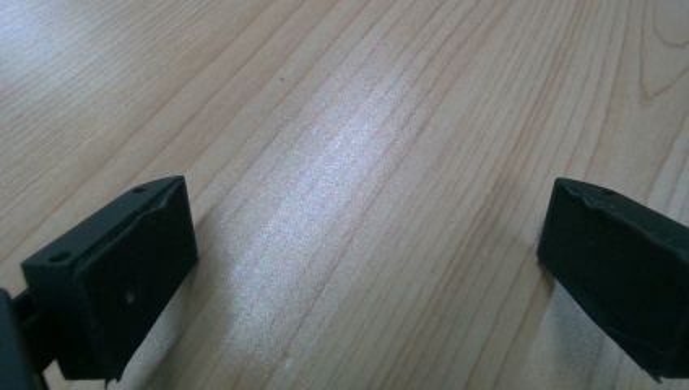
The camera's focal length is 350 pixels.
- 3D distance between the point at (59, 192) and the point at (548, 62): 16.4 centimeters
- range the point at (488, 356) to the point at (564, 314): 2.4 centimeters
- the point at (650, 95) range from camera: 11.9 centimeters
- the point at (59, 192) observed depth: 10.3 centimeters
- camera range to the point at (564, 314): 9.2 centimeters
- the point at (454, 220) z distance from camera: 10.1 centimeters
